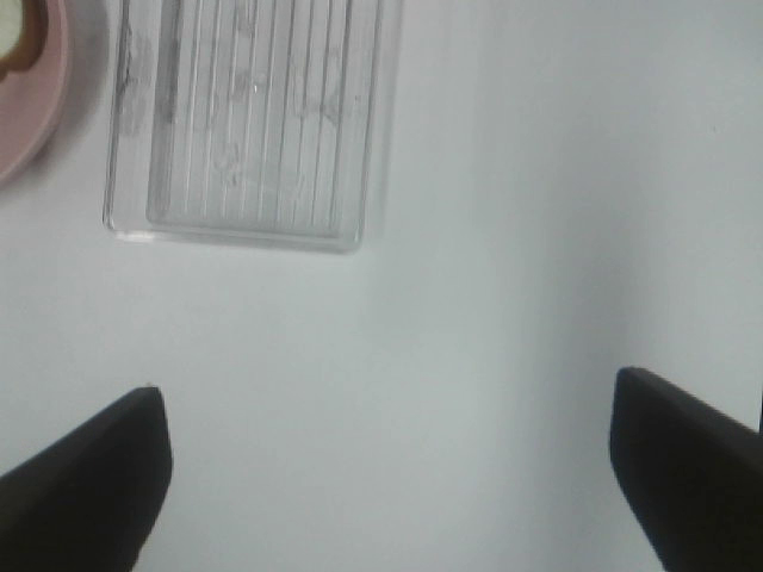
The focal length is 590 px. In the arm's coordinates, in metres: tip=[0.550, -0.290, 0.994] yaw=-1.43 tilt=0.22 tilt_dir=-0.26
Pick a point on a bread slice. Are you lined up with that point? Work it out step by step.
Bread slice: pixel (25, 17)
Spot straight below the gripper: (336, 249)
Gap right in the image ≈ -0.166 m
Gap up in the image ≈ 0.128 m
Image right, in the arm's axes = (cos(yaw), sin(yaw)) = (cos(-1.43), sin(-1.43)) = (0.140, -0.990)
Image up, in the arm's axes = (-sin(yaw), cos(yaw)) = (0.990, 0.140)
Move = gap right * image right + gap up * image up = -0.166 * (0.140, -0.990) + 0.128 * (0.990, 0.140) = (0.103, 0.182) m
Target = tip + move = (0.550, -0.290) + (0.103, 0.182) = (0.653, -0.108) m
Length of the move = sqrt(0.103^2 + 0.182^2) = 0.209 m
Lined up (within 0.02 m)? 0.209 >= 0.02, so no
